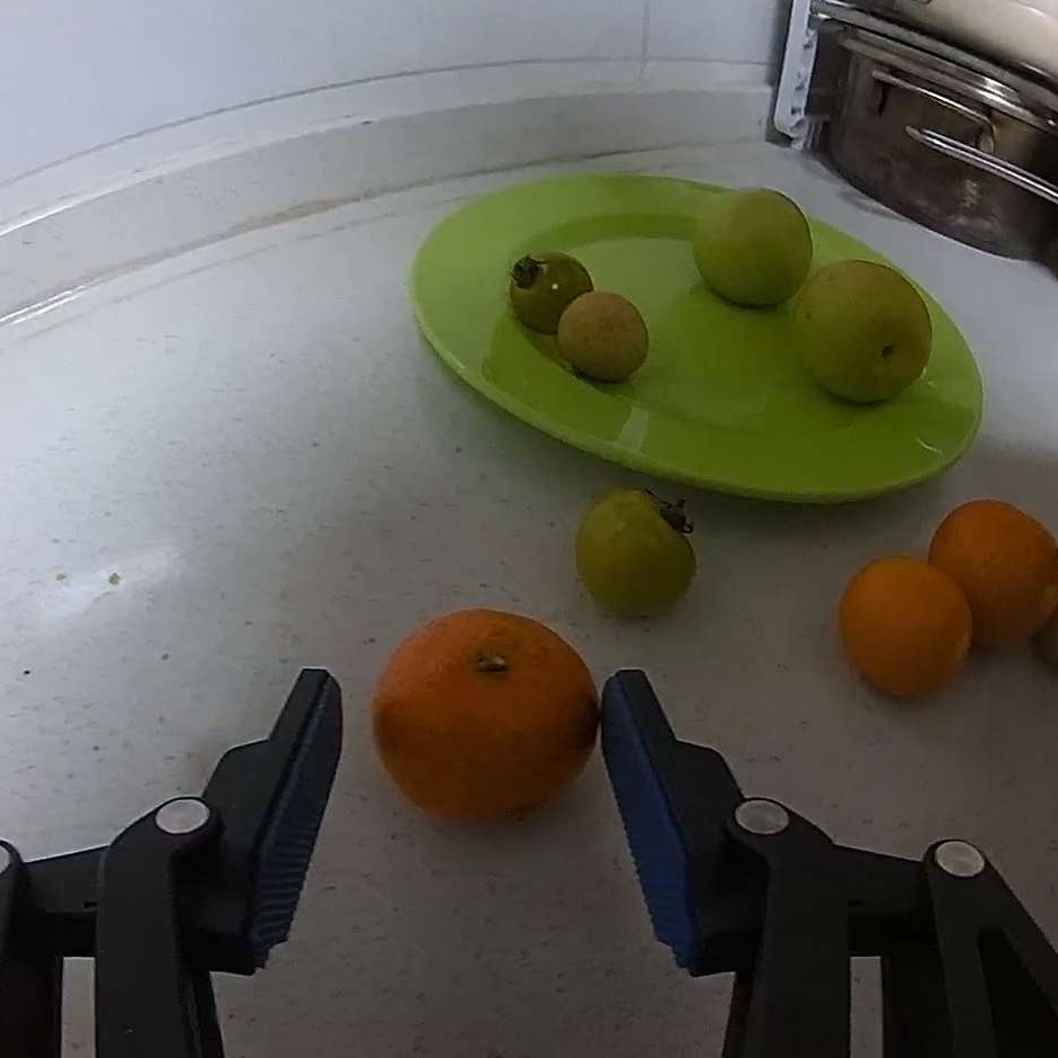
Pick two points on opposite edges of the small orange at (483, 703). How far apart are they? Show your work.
Physical size ~ 3.7 cm
Edge pixels: (473, 610), (496, 817)
Size in the image = sqrt((496 - 473)**2 + (817 - 610)**2) = 208 px
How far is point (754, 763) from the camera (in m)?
0.134
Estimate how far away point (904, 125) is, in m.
0.320
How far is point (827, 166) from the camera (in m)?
0.417
